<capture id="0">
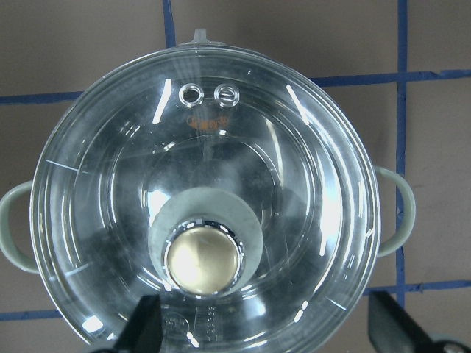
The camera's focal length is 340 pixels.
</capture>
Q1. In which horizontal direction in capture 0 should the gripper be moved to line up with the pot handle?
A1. left

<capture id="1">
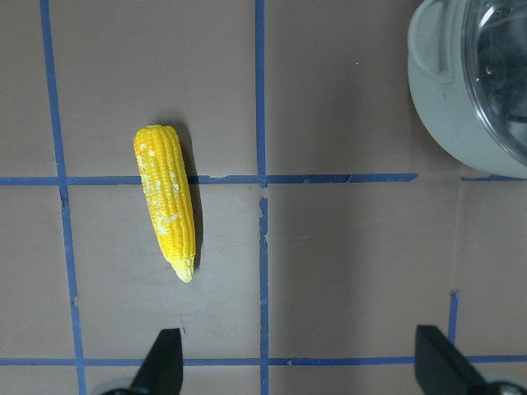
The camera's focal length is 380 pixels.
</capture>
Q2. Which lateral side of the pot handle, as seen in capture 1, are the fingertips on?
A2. left

